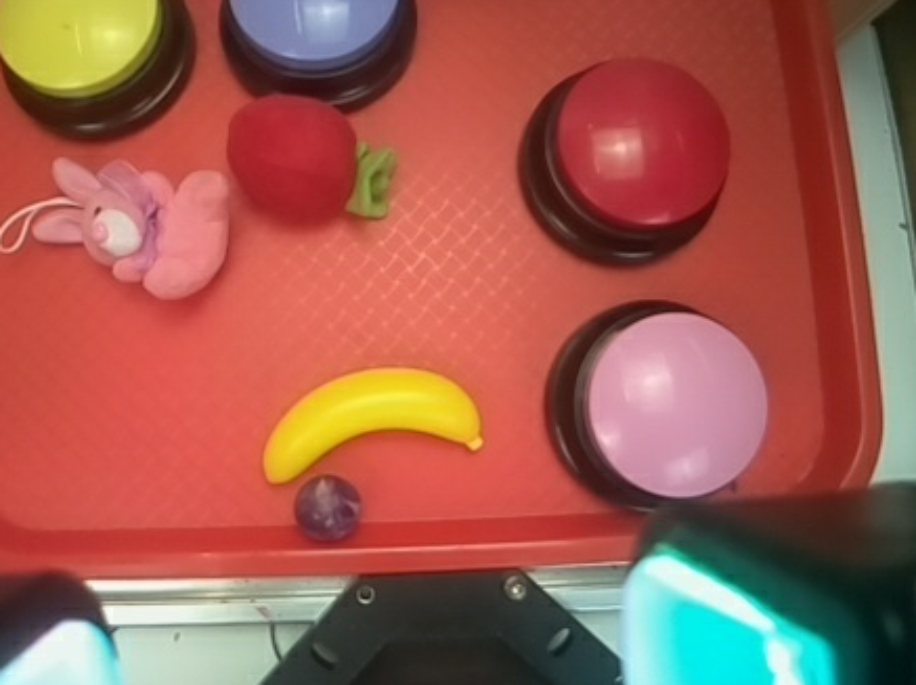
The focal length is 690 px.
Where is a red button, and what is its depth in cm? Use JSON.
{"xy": [640, 135], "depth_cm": 26.7}
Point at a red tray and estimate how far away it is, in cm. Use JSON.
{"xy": [91, 417], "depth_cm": 28.7}
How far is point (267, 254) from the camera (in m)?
0.30
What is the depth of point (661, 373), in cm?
26.3
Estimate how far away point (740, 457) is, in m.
0.26
